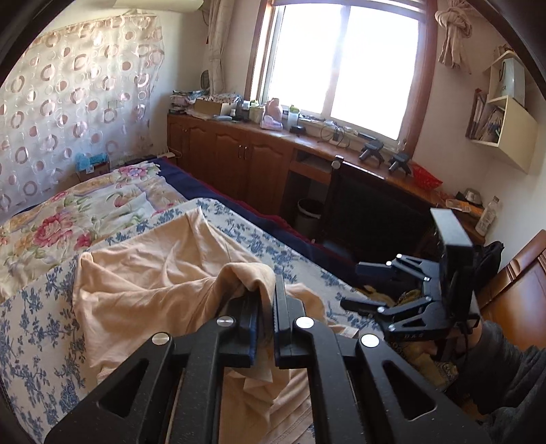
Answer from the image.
How far into the scene is the spot at pixel (214, 85), counting from the camera?
[1] 7.06 metres
[2] 0.81 metres
[3] 3.43 metres
[4] 1.66 metres
Answer: [4] 1.66 metres
Is it the case that the spot at pixel (133, 150) is closer to the camera than the spot at pixel (402, 198)?
[1] No
[2] Yes
Answer: [1] No
Which one is closer up, the spot at pixel (92, 300) or the spot at pixel (121, 103)?
[1] the spot at pixel (121, 103)
[2] the spot at pixel (92, 300)
Answer: [2] the spot at pixel (92, 300)
